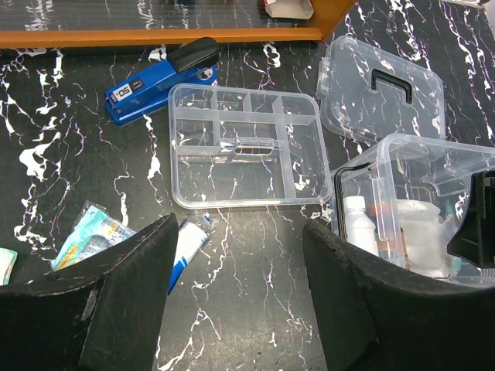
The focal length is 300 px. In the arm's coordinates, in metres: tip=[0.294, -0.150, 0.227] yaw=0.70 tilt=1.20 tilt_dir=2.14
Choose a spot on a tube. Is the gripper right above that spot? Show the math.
Tube: pixel (186, 243)
Going straight down, the gripper lands at: (186, 256)
Offset right in the image ≈ 0.000 m
Offset up in the image ≈ 0.013 m
Image right, in the arm's axes = (cos(yaw), sin(yaw)) = (cos(0.70), sin(0.70)) = (0.765, 0.644)
Image up, in the arm's axes = (-sin(yaw), cos(yaw)) = (-0.644, 0.765)
Move = offset right * image right + offset up * image up = 0.000 * (0.765, 0.644) + 0.013 * (-0.644, 0.765) = (-0.008, 0.010) m
Goal = tip + move = (0.294, -0.150) + (-0.008, 0.010) = (0.286, -0.140) m
Distance to move = sqrt((-0.008)^2 + 0.010^2) = 0.013 m
Lined up (within 0.02 m)? 0.013 < 0.02, so yes
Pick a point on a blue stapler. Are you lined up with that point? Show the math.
Blue stapler: pixel (158, 77)
Going straight down, the gripper lands at: (186, 256)
Offset right in the image ≈ -0.046 m
Offset up in the image ≈ 0.195 m
Image right, in the arm's axes = (cos(yaw), sin(yaw)) = (cos(0.70), sin(0.70)) = (0.765, 0.644)
Image up, in the arm's axes = (-sin(yaw), cos(yaw)) = (-0.644, 0.765)
Move = offset right * image right + offset up * image up = -0.046 * (0.765, 0.644) + 0.195 * (-0.644, 0.765) = (-0.161, 0.120) m
Goal = tip + move = (0.294, -0.150) + (-0.161, 0.120) = (0.133, -0.030) m
Distance to move = sqrt((-0.161)^2 + 0.120^2) = 0.201 m
Lined up (within 0.02 m)? 0.201 >= 0.02, so no
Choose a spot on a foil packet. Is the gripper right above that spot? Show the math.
Foil packet: pixel (89, 236)
Going straight down, the gripper lands at: (186, 256)
Offset right in the image ≈ -0.097 m
Offset up in the image ≈ 0.017 m
Image right, in the arm's axes = (cos(yaw), sin(yaw)) = (cos(0.70), sin(0.70)) = (0.765, 0.644)
Image up, in the arm's axes = (-sin(yaw), cos(yaw)) = (-0.644, 0.765)
Move = offset right * image right + offset up * image up = -0.097 * (0.765, 0.644) + 0.017 * (-0.644, 0.765) = (-0.085, -0.049) m
Goal = tip + move = (0.294, -0.150) + (-0.085, -0.049) = (0.209, -0.199) m
Distance to move = sqrt((-0.085)^2 + (-0.049)^2) = 0.098 m
Lined up (within 0.02 m)? 0.098 >= 0.02, so no
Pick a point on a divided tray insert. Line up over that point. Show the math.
Divided tray insert: pixel (244, 147)
Going straight down, the gripper lands at: (186, 256)
Offset right in the image ≈ 0.064 m
Offset up in the image ≈ 0.135 m
Image right, in the arm's axes = (cos(yaw), sin(yaw)) = (cos(0.70), sin(0.70)) = (0.765, 0.644)
Image up, in the arm's axes = (-sin(yaw), cos(yaw)) = (-0.644, 0.765)
Move = offset right * image right + offset up * image up = 0.064 * (0.765, 0.644) + 0.135 * (-0.644, 0.765) = (-0.038, 0.144) m
Goal = tip + move = (0.294, -0.150) + (-0.038, 0.144) = (0.256, -0.006) m
Distance to move = sqrt((-0.038)^2 + 0.144^2) = 0.149 m
Lined up before moving (within 0.02 m)? 0.149 >= 0.02, so no
